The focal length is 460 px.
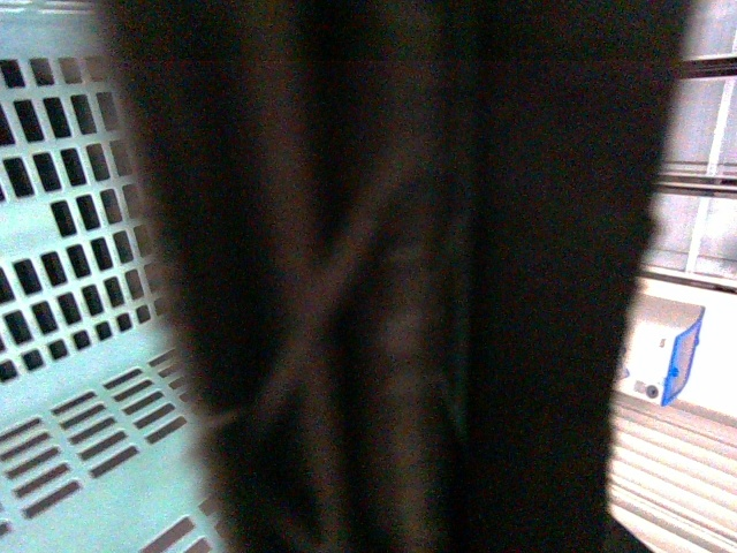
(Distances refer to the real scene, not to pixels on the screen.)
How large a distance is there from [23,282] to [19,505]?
116mm

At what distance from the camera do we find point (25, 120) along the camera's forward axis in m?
0.244

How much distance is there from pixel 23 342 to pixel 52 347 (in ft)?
0.049

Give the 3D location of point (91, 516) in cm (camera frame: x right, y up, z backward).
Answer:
(-13.4, -11.3, -22.0)

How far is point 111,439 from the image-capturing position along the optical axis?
10.09 inches

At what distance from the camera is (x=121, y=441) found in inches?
10.01

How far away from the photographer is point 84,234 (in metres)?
0.275

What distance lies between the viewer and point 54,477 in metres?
0.238

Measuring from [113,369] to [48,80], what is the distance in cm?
17.6

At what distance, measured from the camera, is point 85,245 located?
0.277 metres

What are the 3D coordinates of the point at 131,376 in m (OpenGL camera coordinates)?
(-0.156, -0.062, -0.302)

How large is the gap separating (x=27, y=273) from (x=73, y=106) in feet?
0.323

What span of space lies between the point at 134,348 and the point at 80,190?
107 mm

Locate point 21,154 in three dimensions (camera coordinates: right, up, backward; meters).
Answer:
(-0.187, 0.069, -0.245)

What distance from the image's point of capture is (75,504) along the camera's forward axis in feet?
0.740

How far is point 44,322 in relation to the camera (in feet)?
0.880

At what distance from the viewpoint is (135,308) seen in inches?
12.04

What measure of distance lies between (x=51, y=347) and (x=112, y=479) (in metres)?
0.094
